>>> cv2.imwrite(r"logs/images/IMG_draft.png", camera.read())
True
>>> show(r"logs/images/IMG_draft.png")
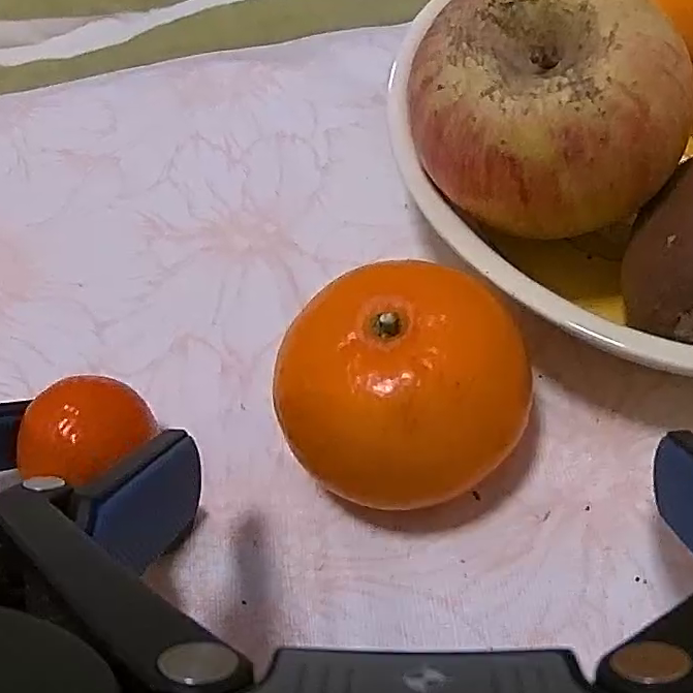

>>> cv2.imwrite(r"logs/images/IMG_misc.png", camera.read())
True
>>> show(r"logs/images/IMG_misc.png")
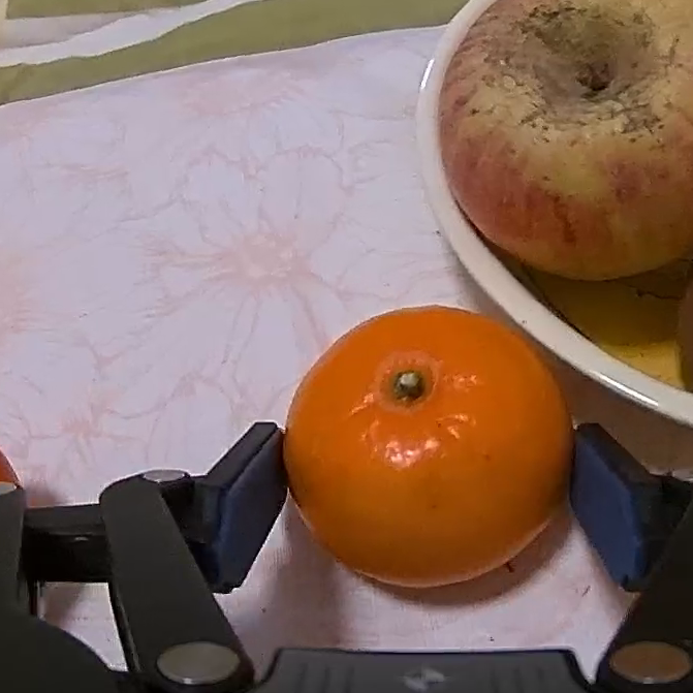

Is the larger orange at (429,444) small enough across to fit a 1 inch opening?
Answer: No.
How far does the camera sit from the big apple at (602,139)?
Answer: Its depth is about 5.5 inches.
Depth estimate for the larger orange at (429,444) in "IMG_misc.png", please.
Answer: I'd estimate 5.3 inches.
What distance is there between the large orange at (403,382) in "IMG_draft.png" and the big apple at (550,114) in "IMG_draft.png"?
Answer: It's about 2.6 inches.
